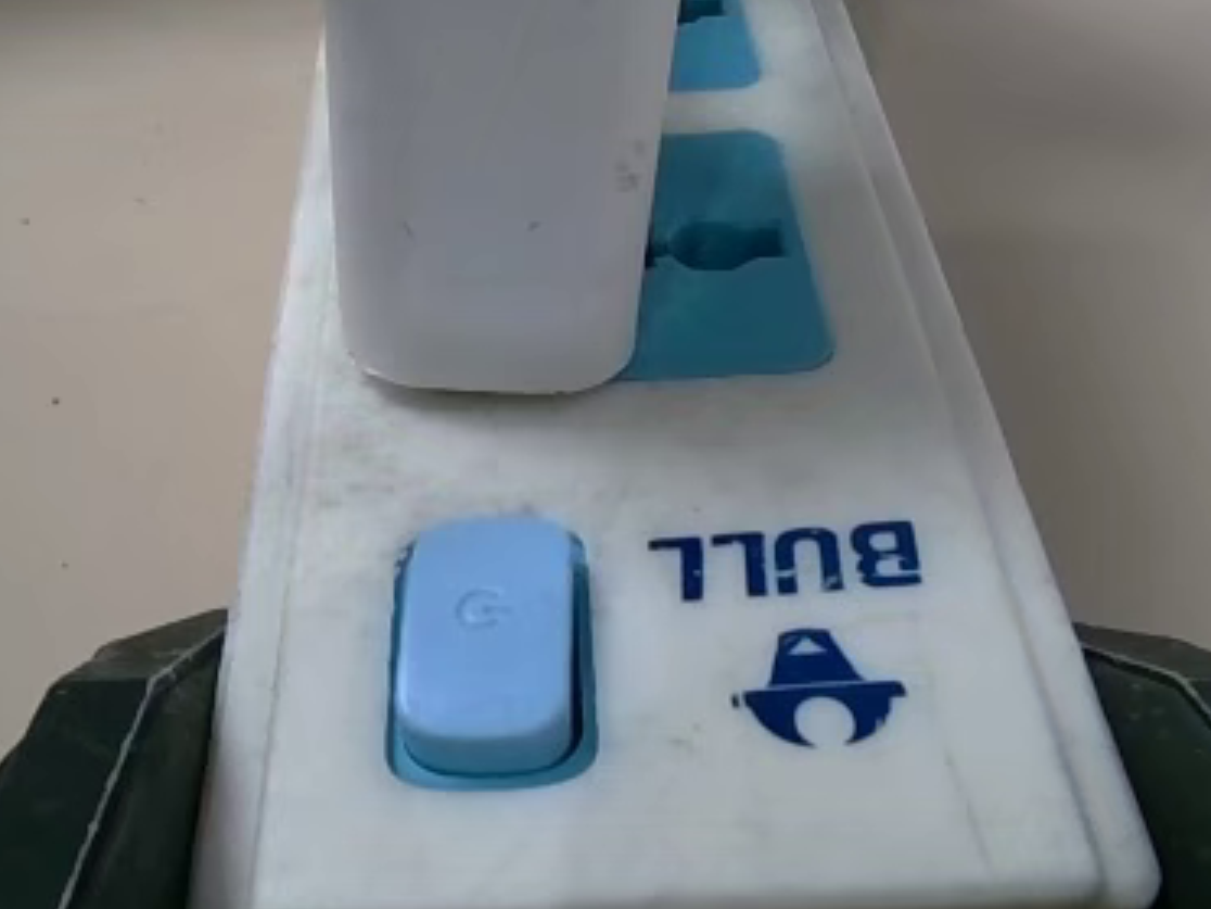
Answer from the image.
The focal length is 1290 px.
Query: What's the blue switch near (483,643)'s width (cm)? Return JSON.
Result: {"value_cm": 1.2}
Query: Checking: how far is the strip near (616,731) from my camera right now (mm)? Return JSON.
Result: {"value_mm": 79}
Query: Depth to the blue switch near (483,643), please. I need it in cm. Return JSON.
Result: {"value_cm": 8.0}
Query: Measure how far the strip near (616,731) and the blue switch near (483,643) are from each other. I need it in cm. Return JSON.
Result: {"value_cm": 1.0}
